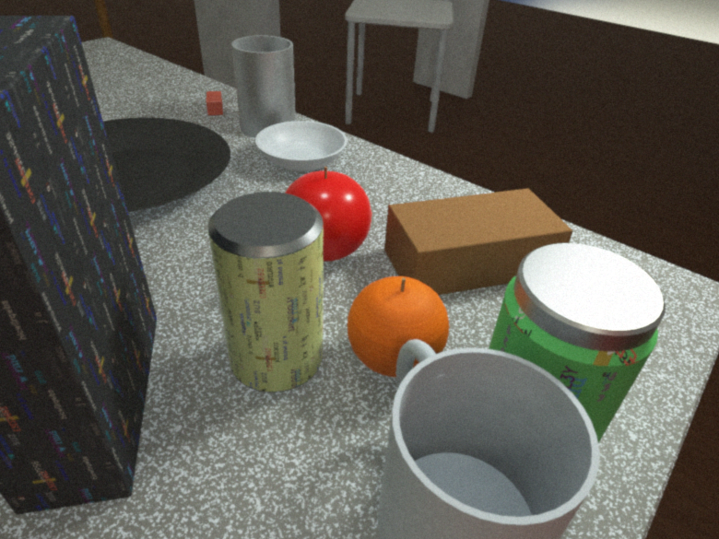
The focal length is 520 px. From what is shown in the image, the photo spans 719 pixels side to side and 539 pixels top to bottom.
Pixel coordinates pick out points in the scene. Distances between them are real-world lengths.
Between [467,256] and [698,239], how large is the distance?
1711 millimetres

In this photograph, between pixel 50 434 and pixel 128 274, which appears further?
pixel 128 274

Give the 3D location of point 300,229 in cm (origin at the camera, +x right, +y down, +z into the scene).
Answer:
(-3.3, -2.2, 29.1)

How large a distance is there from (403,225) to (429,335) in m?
0.126

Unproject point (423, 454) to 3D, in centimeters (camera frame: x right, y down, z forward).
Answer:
(3.9, 11.2, 31.4)

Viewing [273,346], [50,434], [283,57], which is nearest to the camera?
[50,434]

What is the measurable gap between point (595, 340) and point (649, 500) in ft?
0.418

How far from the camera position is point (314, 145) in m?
0.637

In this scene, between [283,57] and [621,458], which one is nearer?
[621,458]

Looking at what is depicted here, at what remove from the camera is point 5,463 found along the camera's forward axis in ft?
0.829

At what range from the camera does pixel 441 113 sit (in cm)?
252.2

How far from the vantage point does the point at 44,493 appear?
0.897 ft

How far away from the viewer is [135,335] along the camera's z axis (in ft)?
1.090

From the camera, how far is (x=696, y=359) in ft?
1.294

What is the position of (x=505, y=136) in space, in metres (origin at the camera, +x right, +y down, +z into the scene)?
(0.659, -0.599, 2.344)

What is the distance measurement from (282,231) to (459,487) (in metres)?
0.179

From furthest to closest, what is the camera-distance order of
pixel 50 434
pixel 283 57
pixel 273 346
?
pixel 283 57
pixel 273 346
pixel 50 434

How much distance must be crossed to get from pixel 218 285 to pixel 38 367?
110mm

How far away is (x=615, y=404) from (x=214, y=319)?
0.928 feet

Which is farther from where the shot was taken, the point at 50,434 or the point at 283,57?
the point at 283,57

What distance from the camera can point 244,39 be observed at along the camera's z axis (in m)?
0.640

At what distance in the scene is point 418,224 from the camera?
432mm

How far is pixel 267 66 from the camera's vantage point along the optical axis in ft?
1.987
